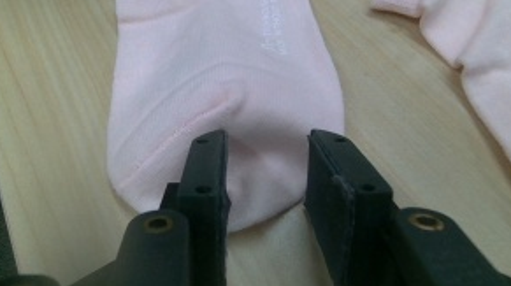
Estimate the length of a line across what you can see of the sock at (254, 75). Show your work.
Real size ~ 8.1 cm
Edges: (115, 84), (334, 71)
Size in pixels = sqrt((334 - 115)**2 + (84 - 71)**2) = 219 px
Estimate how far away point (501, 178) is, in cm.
11.3
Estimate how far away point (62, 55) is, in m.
0.154
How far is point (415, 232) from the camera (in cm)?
6.4
